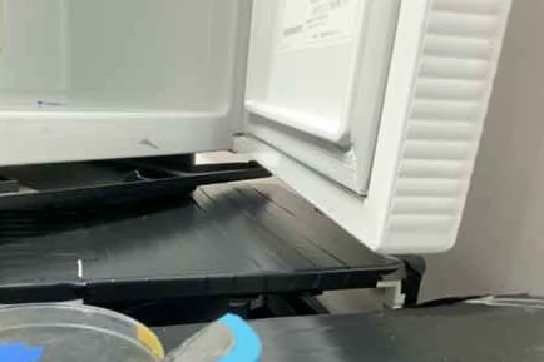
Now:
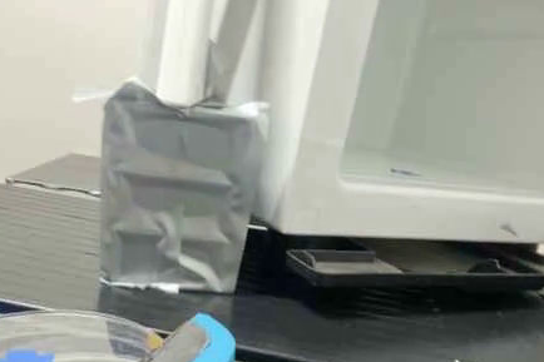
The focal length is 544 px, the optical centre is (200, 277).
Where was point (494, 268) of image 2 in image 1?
[134, 178]
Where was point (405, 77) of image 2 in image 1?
[64, 16]
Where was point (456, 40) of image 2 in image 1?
out of view
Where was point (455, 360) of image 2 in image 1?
[78, 260]
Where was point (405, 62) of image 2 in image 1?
[60, 0]
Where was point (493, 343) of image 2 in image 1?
[123, 241]
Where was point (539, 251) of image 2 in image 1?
[194, 161]
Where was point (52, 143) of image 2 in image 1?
out of view
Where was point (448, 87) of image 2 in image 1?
[101, 22]
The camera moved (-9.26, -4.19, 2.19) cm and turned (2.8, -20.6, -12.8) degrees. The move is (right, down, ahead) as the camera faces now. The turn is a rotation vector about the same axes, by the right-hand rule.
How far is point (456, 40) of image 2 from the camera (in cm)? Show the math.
Same point in image 1: out of view, so can't triangulate
Depth ≈ 59.3 cm
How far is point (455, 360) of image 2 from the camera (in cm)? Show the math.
Same point in image 1: (78, 260)
Lens distortion: small
Corrected for the turn = (78, 260) rotated by (-2.8, 20.6, 12.8) degrees = (278, 282)
Parallax in x = 278 - 455 = -177 px
Pixels from centre = 278 - 200 = 78 px
Depth = (focal length × move right - pixels from centre × move ahead) / parallax = (544 × (-9.26) - 78 × 2.19) / (-177) = (-5037.44 - 170.82) / (-177) = -5208.26 / (-177) = 29.4 cm
